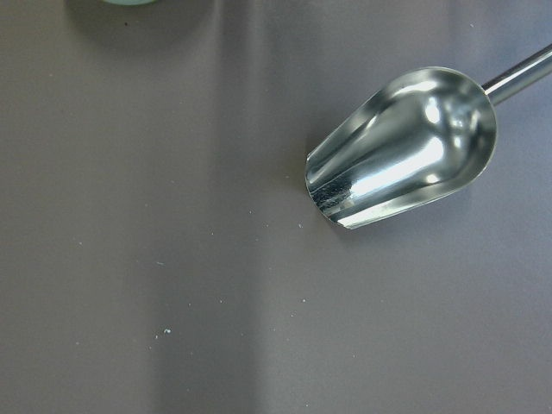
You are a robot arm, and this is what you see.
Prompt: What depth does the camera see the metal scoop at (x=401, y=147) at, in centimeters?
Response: In camera coordinates, the metal scoop at (x=401, y=147) has a depth of 31.6 cm.

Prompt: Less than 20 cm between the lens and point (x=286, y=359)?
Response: No

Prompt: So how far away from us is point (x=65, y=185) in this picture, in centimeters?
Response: The depth of point (x=65, y=185) is 34.8 cm.

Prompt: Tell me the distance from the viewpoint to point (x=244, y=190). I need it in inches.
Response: Point (x=244, y=190) has a depth from the camera of 13.5 in.

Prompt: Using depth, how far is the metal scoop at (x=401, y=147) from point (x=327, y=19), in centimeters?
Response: Going straight from the metal scoop at (x=401, y=147) to point (x=327, y=19) covers 13.2 cm.

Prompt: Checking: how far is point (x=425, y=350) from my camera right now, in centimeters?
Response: Along the camera's viewing axis, point (x=425, y=350) is 33.0 cm out.

